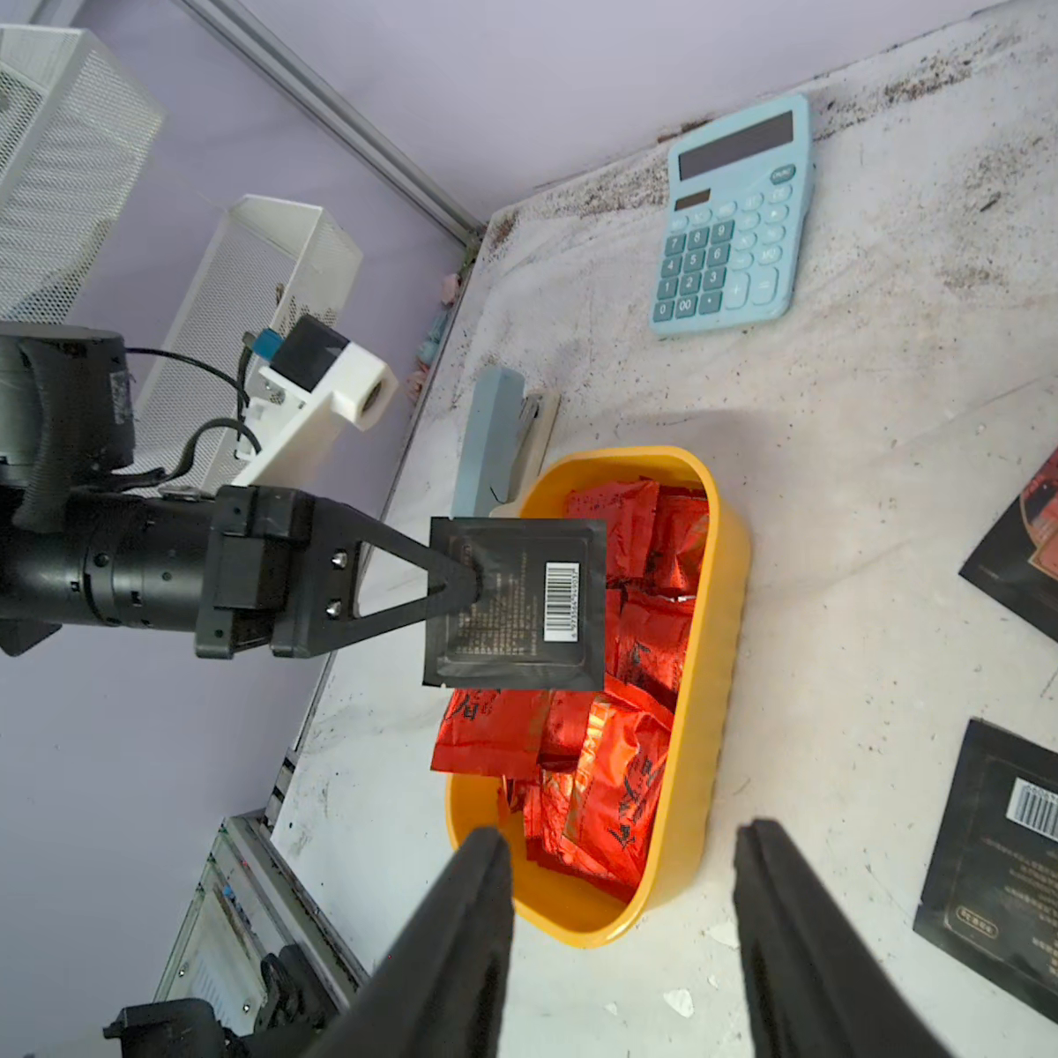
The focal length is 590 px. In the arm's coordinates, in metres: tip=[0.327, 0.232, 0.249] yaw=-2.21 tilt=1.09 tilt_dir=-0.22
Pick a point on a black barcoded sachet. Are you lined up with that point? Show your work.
Black barcoded sachet: pixel (512, 605)
Spot straight below the gripper: (948, 857)
Gap right in the image ≈ -0.143 m
Gap up in the image ≈ 0.098 m
Image right, in the arm's axes = (cos(yaw), sin(yaw)) = (cos(-2.21), sin(-2.21)) = (-0.597, -0.803)
Image up, in the arm's axes = (-sin(yaw), cos(yaw)) = (0.803, -0.597)
Move = gap right · image right + gap up · image up = -0.143 · (-0.597, -0.803) + 0.098 · (0.803, -0.597) = (0.164, 0.056) m
Goal = tip + move = (0.327, 0.232) + (0.164, 0.056) = (0.491, 0.288) m
Distance to move = √(0.164² + 0.056²) = 0.173 m
Lined up (within 0.02 m)? 0.173 ≥ 0.02, so no
